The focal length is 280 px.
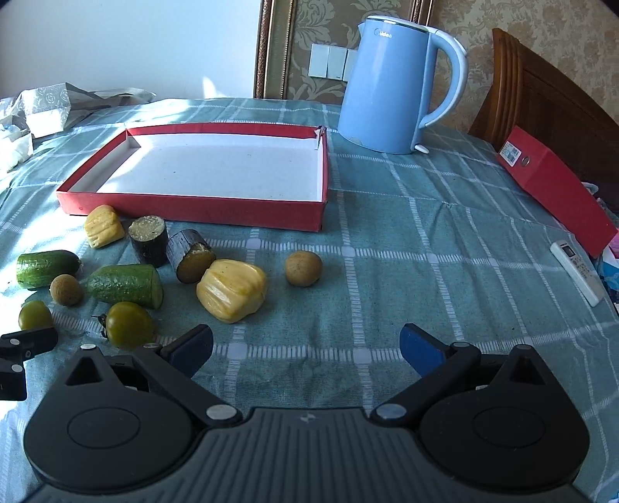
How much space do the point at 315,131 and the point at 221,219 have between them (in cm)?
20.6

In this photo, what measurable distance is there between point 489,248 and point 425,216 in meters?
0.092

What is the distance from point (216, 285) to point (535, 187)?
532 millimetres

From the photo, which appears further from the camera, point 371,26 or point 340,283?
point 371,26

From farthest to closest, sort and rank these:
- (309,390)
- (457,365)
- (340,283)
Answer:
(340,283)
(309,390)
(457,365)

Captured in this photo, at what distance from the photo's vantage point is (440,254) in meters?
0.284

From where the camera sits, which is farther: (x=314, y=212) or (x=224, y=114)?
(x=224, y=114)

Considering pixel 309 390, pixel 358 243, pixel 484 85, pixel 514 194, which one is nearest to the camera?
pixel 309 390

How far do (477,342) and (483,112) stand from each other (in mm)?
769

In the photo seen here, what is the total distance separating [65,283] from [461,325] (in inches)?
13.35

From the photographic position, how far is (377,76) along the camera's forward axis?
1.253ft

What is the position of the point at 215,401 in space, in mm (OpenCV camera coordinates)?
(-21, 34, 59)

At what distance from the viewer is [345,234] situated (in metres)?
0.288

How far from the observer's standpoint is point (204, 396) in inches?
2.40

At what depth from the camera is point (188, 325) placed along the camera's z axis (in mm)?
196

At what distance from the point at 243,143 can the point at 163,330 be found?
0.293 meters

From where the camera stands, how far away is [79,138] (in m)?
0.415

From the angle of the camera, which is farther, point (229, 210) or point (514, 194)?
point (514, 194)

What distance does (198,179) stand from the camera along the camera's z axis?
321 millimetres

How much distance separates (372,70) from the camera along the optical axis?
0.381 m

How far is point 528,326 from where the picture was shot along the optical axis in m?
0.226

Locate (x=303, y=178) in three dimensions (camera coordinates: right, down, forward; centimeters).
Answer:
(-0.4, -9.5, 34.1)

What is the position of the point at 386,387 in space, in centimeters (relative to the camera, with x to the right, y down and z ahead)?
(5.4, 8.8, 17.8)
